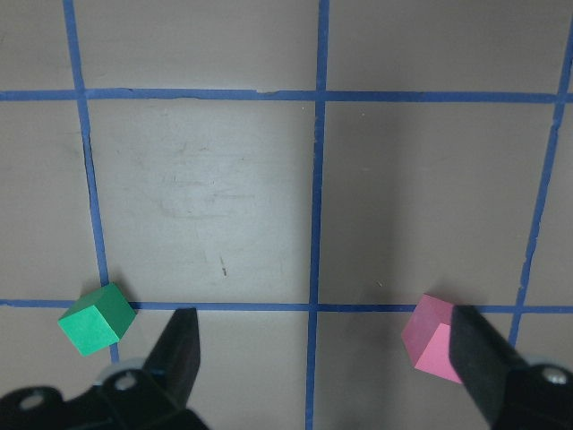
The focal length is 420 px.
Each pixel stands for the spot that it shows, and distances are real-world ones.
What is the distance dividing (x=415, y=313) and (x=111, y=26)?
1.436ft

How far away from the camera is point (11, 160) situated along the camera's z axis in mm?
436

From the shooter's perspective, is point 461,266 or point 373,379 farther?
point 373,379

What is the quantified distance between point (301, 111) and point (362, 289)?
21.1 cm

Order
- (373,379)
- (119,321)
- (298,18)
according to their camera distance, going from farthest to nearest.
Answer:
(373,379)
(119,321)
(298,18)

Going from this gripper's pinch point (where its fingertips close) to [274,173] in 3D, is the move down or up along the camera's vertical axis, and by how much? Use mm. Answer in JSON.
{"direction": "up", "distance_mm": 81}

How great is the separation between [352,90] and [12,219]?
389mm

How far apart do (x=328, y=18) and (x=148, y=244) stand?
0.984 feet

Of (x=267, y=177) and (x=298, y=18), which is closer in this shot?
(x=298, y=18)

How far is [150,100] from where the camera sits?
1.369ft

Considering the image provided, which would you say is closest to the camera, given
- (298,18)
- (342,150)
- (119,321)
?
(298,18)

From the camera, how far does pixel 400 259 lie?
1.536 feet

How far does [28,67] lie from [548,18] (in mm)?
501

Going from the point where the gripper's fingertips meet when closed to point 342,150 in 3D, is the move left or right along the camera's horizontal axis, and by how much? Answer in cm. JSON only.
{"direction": "right", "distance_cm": 3.9}

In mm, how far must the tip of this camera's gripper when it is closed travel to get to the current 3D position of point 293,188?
293

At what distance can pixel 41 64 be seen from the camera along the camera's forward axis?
407mm

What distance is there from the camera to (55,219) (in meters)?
0.46

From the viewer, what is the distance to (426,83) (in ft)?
1.35

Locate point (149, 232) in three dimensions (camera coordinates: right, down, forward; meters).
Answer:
(-0.159, 0.021, 0.460)

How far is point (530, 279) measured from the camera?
474 mm

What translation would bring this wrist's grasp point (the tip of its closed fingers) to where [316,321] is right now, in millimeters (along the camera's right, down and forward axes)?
(15, 88, 334)

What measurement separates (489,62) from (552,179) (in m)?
0.14

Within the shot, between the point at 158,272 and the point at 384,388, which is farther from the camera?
the point at 384,388

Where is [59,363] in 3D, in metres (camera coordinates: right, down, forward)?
(-0.288, 0.184, 0.514)

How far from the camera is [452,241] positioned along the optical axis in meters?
0.46

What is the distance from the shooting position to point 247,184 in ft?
1.45

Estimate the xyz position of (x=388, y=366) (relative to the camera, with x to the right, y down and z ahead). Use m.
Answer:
(0.115, 0.188, 0.512)
